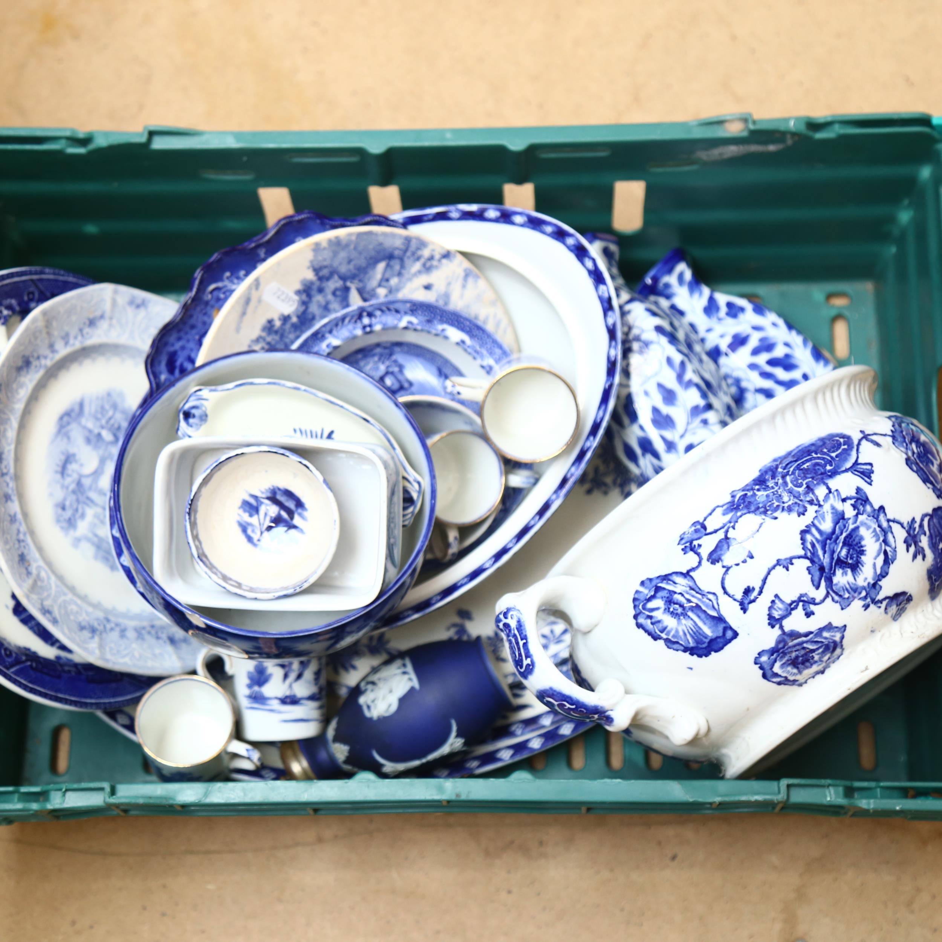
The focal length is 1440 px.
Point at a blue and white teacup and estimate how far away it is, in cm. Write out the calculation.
Location: (272, 695)
Endpoints: (196, 664), (326, 717)
Span in pixels = √((326 − 196)² + (717 − 664)²) = 140 px
Actual span ≈ 8.4 cm
Depth = focal length × actual span ÷ span in pixels = 1440 × 8.4 ÷ 140 = 86.4 cm
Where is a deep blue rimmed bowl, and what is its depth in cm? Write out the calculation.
Location: (259, 622)
Endpoints: (228, 356), (293, 656)
Span in pixels = √((293 − 228)² + (656 − 356)²) = 307 px
Actual span ≈ 17.5 cm
Depth = focal length × actual span ÷ span in pixels = 1440 × 17.5 ÷ 307 = 82.1 cm
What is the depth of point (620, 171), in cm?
91.4
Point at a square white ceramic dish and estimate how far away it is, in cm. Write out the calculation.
Location: (355, 508)
Endpoints: (153, 521), (400, 525)
Span in pixels = √((400 − 153)² + (525 − 521)²) = 247 px
Actual span ≈ 13.8 cm
Depth = focal length × actual span ÷ span in pixels = 1440 × 13.8 ÷ 247 = 80.5 cm
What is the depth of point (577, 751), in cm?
93.6
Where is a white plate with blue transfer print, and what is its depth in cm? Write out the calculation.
Location: (349, 285)
Endpoints: (224, 305), (476, 271)
Span in pixels = √((476 − 224)² + (305 − 271)²) = 254 px
Actual span ≈ 15.9 cm
Depth = focal length × actual span ÷ span in pixels = 1440 × 15.9 ÷ 254 = 90.1 cm
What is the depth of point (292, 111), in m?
1.07
